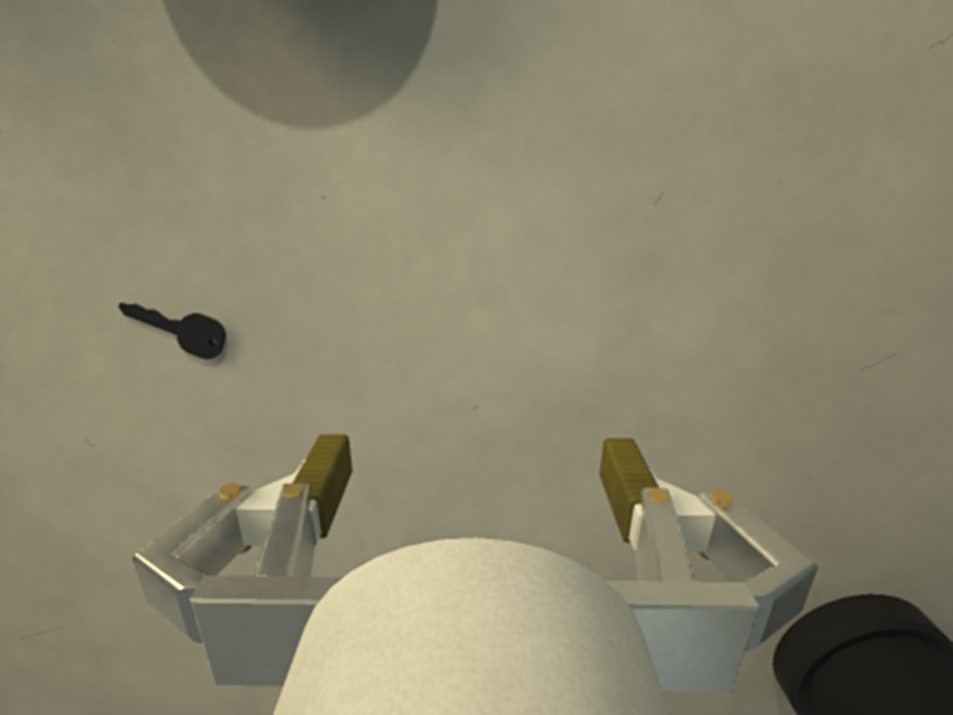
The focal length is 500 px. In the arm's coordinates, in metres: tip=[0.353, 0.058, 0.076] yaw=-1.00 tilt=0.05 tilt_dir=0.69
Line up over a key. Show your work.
Key: pixel (186, 329)
Where the gripper would land: (478, 355)
Gap right in the picture ≈ -0.130 m
Gap up in the picture ≈ 0.010 m
Picture right, in the arm's axes = (cos(yaw), sin(yaw)) = (cos(-1.00), sin(-1.00)) = (0.540, -0.841)
Picture up, in the arm's axes = (-sin(yaw), cos(yaw)) = (0.841, 0.540)
Move = gap right * picture right + gap up * picture up = -0.130 * (0.540, -0.841) + 0.010 * (0.841, 0.540) = (-0.062, 0.115) m
New position = tip + move = (0.353, 0.058) + (-0.062, 0.115) = (0.291, 0.173) m
Distance to move = sqrt((-0.062)^2 + 0.115^2) = 0.131 m
Lined up already (within 0.02 m)? 0.131 >= 0.02, so no
